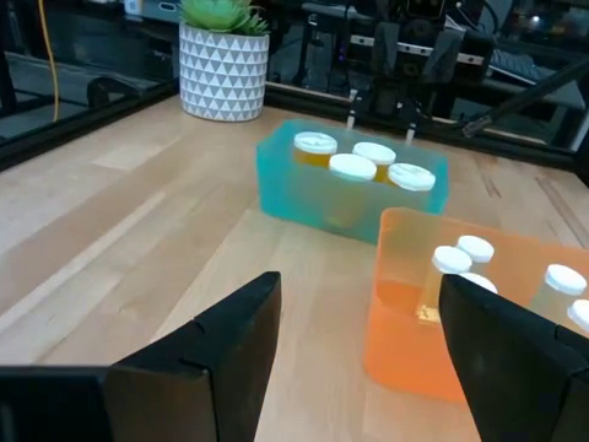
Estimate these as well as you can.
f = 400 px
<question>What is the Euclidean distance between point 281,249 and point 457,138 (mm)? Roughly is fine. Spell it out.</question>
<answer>four hundred seventy-six millimetres</answer>
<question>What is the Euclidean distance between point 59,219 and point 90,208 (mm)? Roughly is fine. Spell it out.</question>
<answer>twenty-eight millimetres</answer>
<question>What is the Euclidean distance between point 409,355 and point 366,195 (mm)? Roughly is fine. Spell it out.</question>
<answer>one hundred sixty-five millimetres</answer>
